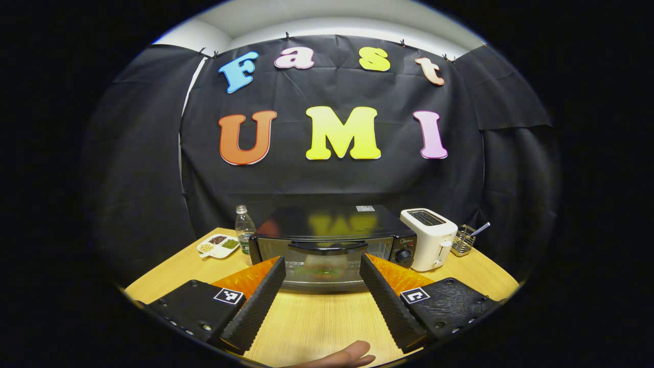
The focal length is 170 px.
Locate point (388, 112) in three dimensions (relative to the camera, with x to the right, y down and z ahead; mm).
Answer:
(299, -402, 654)

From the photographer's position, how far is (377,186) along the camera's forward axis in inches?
26.21

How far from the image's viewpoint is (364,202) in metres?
0.674

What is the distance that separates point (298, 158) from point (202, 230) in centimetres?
71.8

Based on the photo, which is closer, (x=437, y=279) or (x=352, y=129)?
(x=437, y=279)

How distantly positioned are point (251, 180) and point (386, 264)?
26.96 inches

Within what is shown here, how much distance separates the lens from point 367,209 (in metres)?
0.429

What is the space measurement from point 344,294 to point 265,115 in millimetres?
805

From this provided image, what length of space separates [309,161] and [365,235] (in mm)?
477

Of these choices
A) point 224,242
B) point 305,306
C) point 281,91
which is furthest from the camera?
point 281,91

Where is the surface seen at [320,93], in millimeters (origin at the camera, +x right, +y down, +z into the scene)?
(-19, -503, 647)

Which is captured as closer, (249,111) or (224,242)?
(224,242)

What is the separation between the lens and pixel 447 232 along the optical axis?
29.7 centimetres

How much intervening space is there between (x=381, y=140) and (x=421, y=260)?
55.9 centimetres

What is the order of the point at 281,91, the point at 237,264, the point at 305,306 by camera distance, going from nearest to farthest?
the point at 305,306
the point at 237,264
the point at 281,91

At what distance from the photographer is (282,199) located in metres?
0.685

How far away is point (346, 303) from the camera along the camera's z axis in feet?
0.891

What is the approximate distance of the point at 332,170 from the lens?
67.1 centimetres

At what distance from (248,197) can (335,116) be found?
567 millimetres

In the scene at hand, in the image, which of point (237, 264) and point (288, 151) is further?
point (288, 151)

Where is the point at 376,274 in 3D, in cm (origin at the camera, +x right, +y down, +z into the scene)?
(3.8, 7.2, 10.0)

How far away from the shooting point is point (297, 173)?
67.7cm

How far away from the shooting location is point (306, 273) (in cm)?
29.1
